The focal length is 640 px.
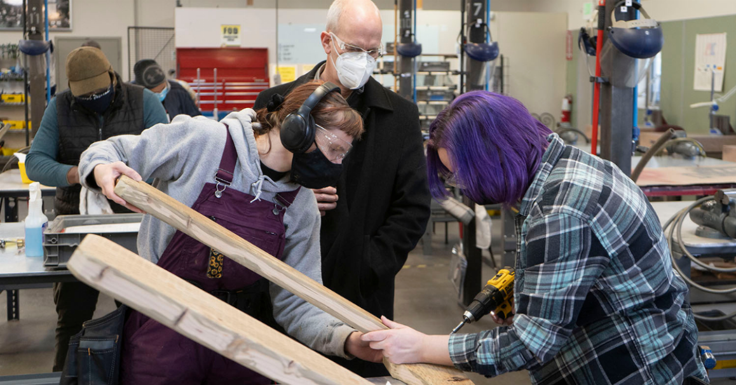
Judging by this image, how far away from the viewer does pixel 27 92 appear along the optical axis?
5.73m

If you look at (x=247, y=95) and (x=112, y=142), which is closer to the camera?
(x=112, y=142)

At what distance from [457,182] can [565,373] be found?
1.40 ft

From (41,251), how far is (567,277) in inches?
80.6

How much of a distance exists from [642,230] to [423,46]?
9.42 meters

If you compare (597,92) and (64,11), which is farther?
(64,11)

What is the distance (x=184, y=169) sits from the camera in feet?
4.66

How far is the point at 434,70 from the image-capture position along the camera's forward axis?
8758 millimetres

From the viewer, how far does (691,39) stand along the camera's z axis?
817cm

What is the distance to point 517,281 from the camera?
4.06ft

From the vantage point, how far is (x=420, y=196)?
1.93 m

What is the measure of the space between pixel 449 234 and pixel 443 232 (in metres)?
0.18

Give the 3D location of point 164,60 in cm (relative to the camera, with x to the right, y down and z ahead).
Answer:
(-349, -227, 1105)

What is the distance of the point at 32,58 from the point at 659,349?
5.18 m

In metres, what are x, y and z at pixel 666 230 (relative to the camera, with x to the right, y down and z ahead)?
(1.41, 0.18, 3.03)

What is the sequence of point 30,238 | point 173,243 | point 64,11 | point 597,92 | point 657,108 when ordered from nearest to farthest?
point 173,243
point 30,238
point 597,92
point 657,108
point 64,11

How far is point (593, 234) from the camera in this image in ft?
3.63

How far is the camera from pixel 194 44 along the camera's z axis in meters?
9.45

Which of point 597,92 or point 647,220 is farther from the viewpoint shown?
point 597,92

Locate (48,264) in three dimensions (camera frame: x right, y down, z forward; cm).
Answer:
(-110, 25, 221)

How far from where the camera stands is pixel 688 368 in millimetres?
1241

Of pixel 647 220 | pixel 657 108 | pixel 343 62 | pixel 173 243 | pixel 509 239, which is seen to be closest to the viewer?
pixel 647 220

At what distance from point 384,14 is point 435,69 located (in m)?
1.91
